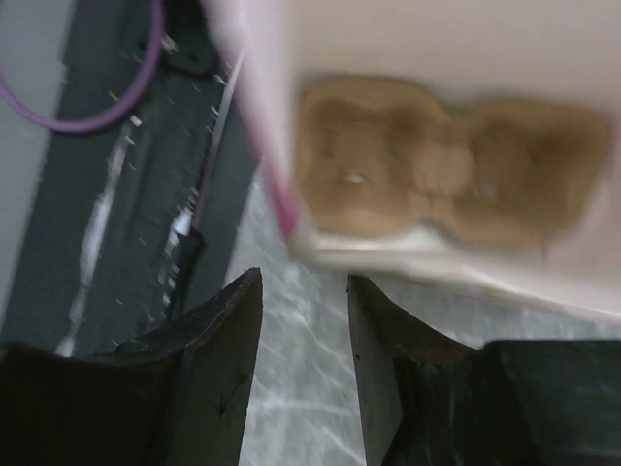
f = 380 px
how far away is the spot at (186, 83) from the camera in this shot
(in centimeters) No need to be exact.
30 centimeters
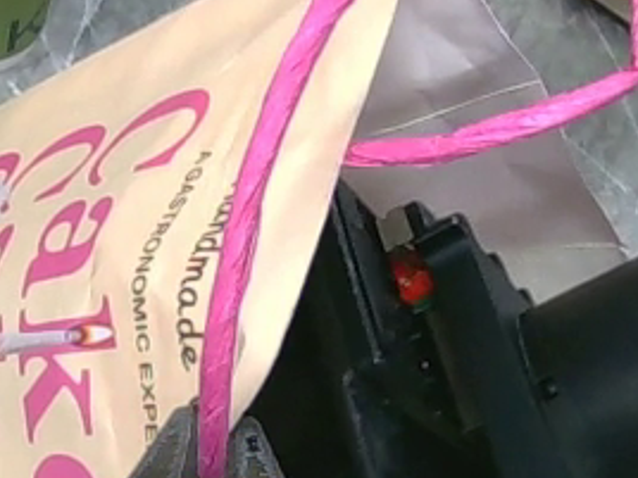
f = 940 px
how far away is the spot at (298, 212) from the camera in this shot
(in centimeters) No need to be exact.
15 centimeters
